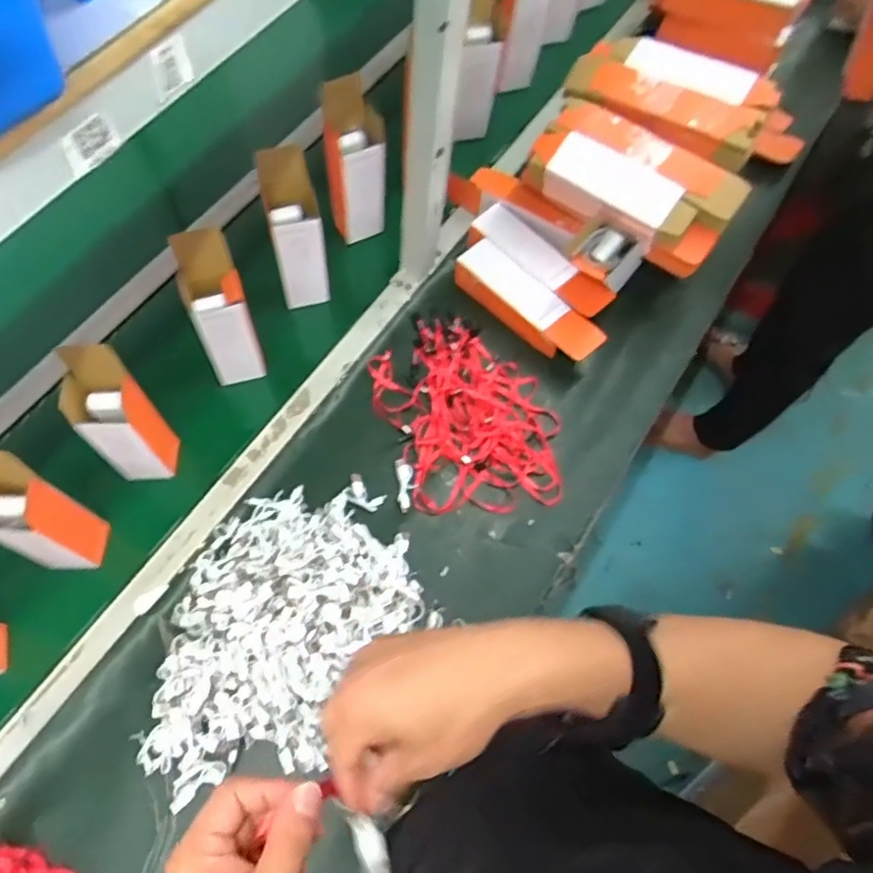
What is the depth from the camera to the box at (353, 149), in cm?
88.1
